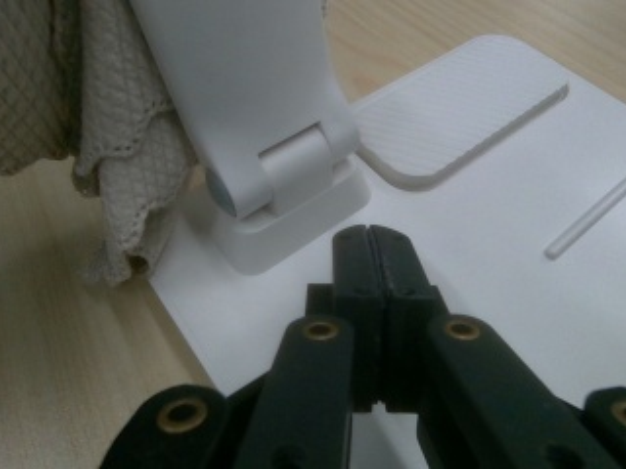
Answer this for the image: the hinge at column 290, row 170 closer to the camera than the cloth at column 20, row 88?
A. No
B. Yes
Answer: A
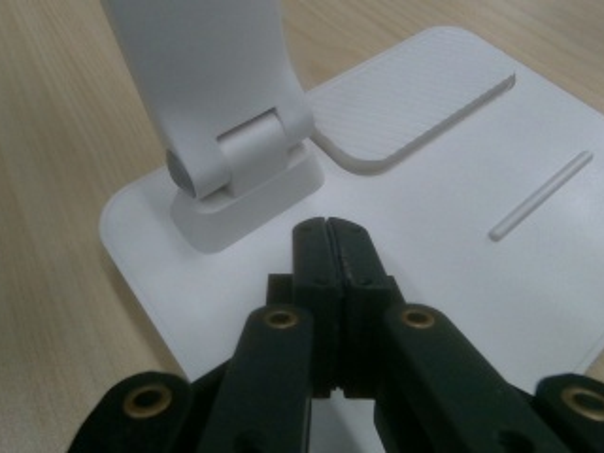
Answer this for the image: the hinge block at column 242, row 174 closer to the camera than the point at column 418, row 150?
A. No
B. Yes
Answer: B
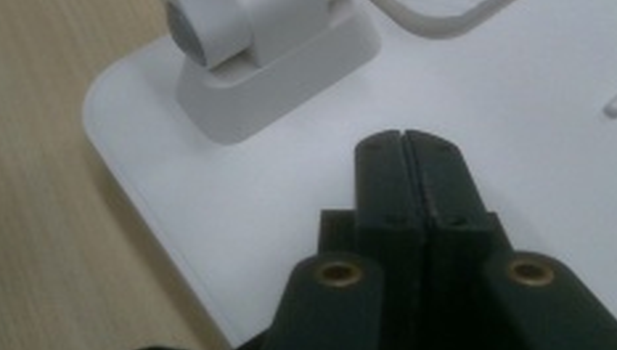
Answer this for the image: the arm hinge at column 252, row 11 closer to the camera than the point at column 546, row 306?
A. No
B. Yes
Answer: A
